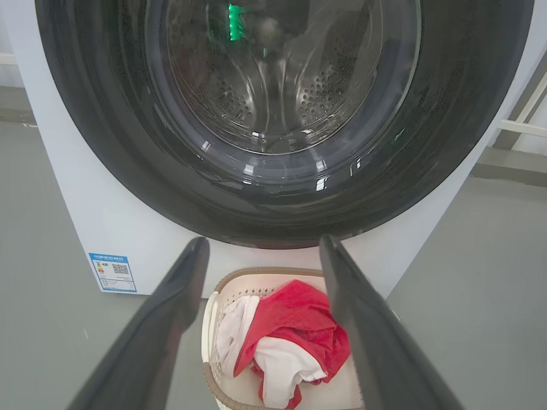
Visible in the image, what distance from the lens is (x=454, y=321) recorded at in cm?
68.2

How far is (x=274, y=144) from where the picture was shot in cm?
41.9

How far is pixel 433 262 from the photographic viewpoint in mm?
849

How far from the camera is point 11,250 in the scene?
54.4cm

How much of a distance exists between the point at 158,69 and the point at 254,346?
41.3 centimetres

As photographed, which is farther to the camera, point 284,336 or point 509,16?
point 284,336

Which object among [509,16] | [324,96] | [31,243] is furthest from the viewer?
[31,243]

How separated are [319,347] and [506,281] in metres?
0.799

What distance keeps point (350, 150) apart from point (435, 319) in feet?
1.752

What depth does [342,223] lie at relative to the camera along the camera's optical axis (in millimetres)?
419

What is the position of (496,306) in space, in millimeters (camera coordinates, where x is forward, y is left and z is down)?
(760, -627, 286)

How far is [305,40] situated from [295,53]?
18 millimetres

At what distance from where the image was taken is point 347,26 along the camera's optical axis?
333 millimetres

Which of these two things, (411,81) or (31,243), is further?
(31,243)

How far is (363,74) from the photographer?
0.361 metres

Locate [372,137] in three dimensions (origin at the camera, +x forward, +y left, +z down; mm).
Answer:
(392, -138, -94)

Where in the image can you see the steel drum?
[274,91]

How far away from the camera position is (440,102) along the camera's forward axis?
13.40 inches
